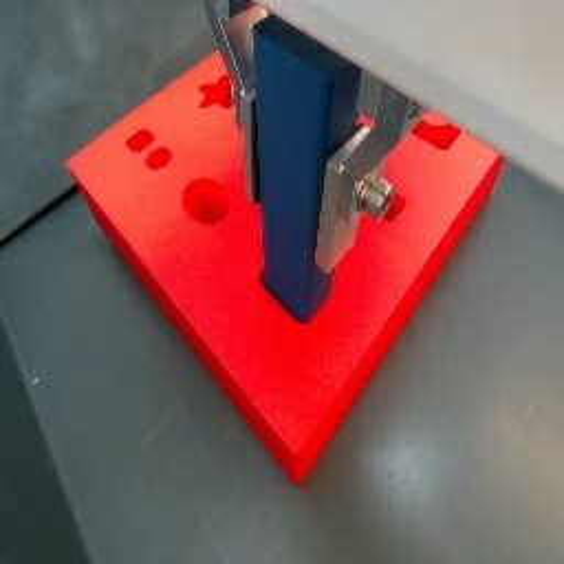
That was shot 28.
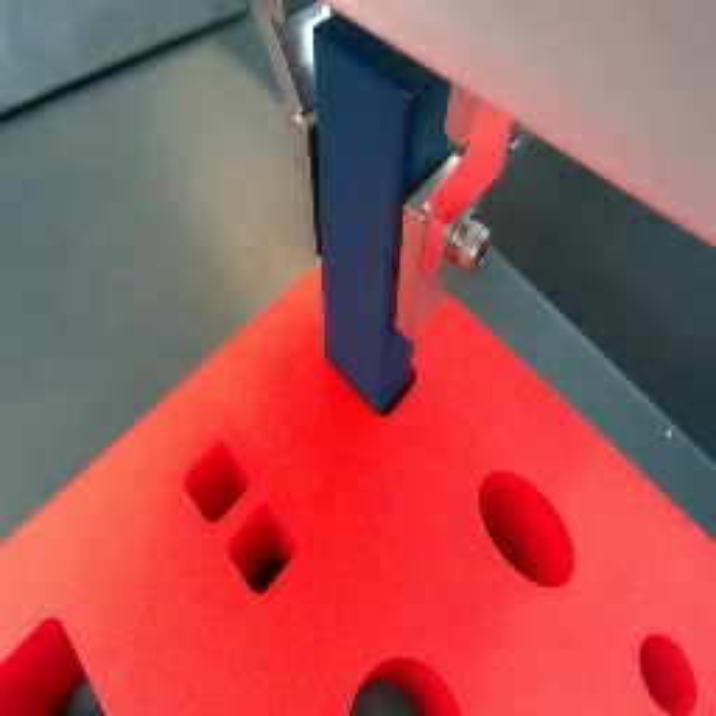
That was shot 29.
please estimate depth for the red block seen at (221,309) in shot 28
roughly 18.7 centimetres
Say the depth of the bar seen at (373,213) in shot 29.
roughly 12.4 centimetres
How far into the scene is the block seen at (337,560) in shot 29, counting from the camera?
roughly 14.8 centimetres
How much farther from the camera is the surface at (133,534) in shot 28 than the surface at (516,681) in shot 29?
4.6 centimetres
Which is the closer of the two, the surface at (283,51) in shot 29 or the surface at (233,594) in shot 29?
the surface at (283,51) in shot 29
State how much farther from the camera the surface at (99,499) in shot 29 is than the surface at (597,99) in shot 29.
roughly 8.6 centimetres
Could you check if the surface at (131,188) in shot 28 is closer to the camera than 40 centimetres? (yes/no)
yes
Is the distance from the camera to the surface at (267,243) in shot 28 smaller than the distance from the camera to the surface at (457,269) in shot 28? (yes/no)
yes
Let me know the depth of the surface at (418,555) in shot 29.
roughly 15.2 centimetres
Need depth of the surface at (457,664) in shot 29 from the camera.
roughly 13.8 centimetres
